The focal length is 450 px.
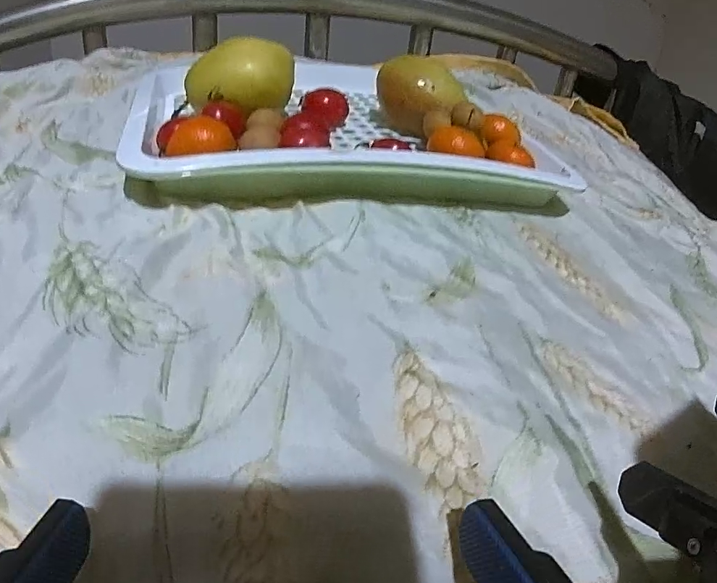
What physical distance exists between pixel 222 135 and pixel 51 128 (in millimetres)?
211

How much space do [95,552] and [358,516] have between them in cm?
7.5

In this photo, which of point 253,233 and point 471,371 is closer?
point 471,371

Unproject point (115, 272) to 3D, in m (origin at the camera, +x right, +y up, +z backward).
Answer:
(-0.103, 0.011, -0.172)

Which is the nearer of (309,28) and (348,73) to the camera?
(348,73)

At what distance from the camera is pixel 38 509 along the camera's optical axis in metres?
0.090

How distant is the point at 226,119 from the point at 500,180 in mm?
170

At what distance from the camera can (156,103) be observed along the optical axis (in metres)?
0.301

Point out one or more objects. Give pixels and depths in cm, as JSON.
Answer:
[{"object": "fruits", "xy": [279, 118], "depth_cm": 26.9}, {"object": "bed", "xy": [208, 324], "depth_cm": 15.8}, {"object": "white tray", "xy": [353, 169], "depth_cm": 22.7}]

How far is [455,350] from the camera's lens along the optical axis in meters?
0.173

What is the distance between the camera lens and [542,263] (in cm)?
25.1

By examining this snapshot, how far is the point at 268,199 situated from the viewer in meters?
0.239

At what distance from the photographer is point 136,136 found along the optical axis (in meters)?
0.225

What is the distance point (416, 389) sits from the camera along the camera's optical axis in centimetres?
15.3

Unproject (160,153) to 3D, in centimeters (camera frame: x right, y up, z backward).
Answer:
(-11.5, 8.8, -24.4)

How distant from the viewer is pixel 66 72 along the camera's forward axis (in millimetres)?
349

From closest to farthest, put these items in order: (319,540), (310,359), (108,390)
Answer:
(319,540) → (108,390) → (310,359)

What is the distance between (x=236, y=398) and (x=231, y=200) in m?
0.131
